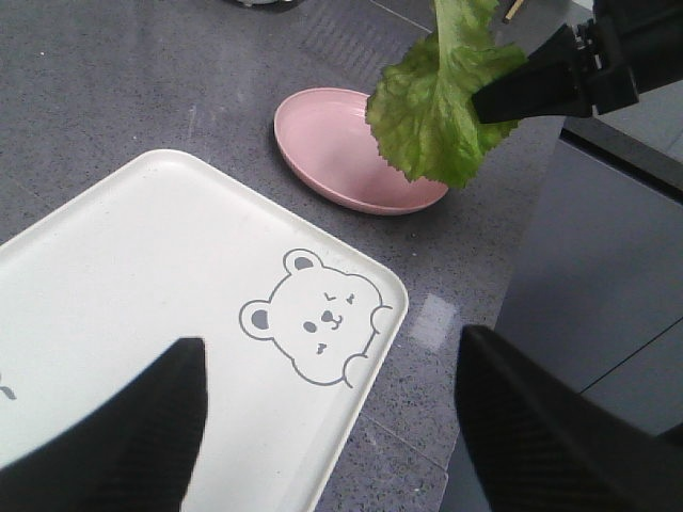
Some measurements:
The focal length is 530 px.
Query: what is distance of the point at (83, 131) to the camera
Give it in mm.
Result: 487 millimeters
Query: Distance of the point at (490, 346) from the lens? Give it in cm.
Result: 10.5 centimeters
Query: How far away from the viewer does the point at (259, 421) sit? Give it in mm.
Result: 344 millimeters
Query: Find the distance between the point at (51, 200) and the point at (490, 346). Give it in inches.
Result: 16.0 inches
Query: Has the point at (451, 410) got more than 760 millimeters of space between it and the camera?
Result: nope
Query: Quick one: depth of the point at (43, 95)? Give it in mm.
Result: 506 millimeters
